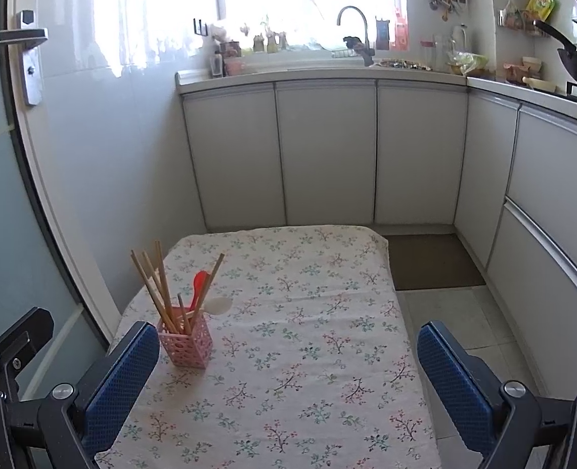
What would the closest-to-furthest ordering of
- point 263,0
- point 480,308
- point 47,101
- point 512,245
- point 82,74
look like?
point 47,101
point 82,74
point 512,245
point 480,308
point 263,0

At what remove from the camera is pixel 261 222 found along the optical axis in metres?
1.46

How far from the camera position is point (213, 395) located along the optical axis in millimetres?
484

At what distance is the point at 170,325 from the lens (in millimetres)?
519

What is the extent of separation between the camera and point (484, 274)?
3.530 feet

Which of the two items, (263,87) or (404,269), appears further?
(404,269)

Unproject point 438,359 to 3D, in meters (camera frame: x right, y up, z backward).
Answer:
(0.053, -0.044, -0.093)

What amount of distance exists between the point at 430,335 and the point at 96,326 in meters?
0.65

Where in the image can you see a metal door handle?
[21,38]

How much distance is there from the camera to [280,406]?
0.46 m

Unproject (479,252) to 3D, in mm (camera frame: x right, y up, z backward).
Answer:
(783, -73, -1102)

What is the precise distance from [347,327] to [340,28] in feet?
4.61

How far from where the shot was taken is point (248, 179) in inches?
53.19

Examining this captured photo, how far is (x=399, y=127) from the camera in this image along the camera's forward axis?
1164mm

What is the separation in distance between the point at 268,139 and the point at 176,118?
0.40 metres

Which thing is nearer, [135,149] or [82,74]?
[82,74]

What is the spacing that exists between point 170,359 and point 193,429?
0.497 feet

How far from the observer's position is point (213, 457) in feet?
1.25
